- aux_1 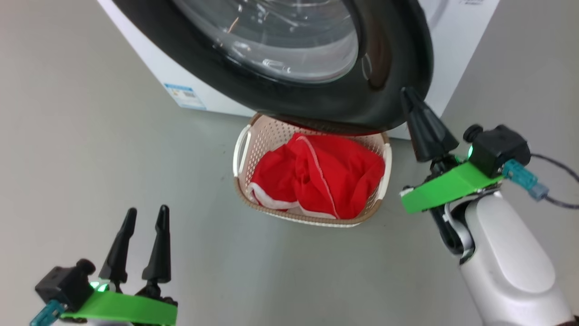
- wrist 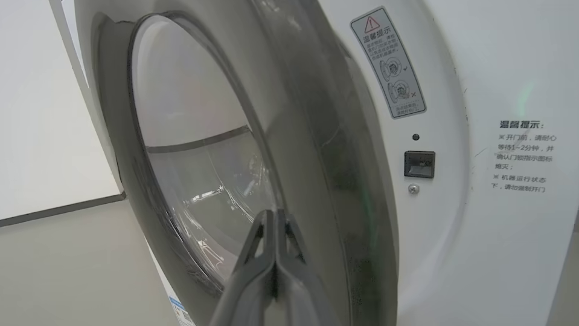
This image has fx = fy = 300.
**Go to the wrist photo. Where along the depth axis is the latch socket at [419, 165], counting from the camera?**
About 25.7 cm

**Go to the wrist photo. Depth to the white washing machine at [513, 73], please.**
About 19.3 cm

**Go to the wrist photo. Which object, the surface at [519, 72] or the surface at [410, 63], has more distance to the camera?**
The surface at [410, 63]

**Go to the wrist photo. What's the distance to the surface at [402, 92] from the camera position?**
About 24.7 cm

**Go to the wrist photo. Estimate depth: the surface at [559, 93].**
About 18.4 cm

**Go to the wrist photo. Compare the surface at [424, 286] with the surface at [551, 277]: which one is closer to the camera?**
The surface at [551, 277]

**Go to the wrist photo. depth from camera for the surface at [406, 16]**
About 22.7 cm

